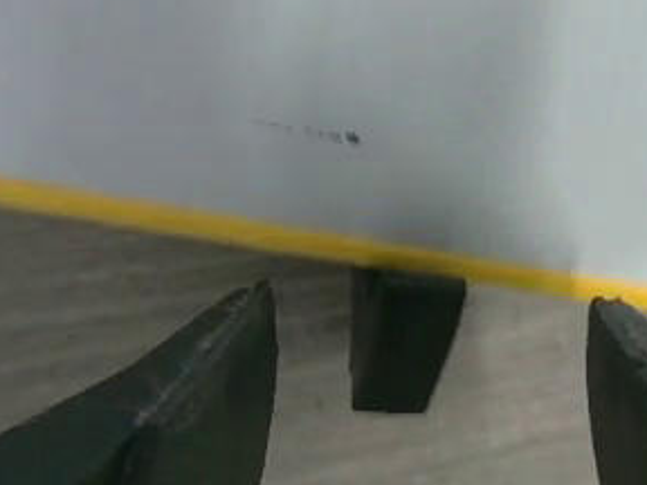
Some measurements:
**Distance of point (228, 284) from the lens in inches? Leave out the unit.**
7.2

**Where along the depth axis is point (392, 427), counting from the camera in inches? Leave out the unit.**
7.5

**How much more remote from the camera is point (481, 257) than point (241, 351) in inches? Leave out the unit.**
1.1

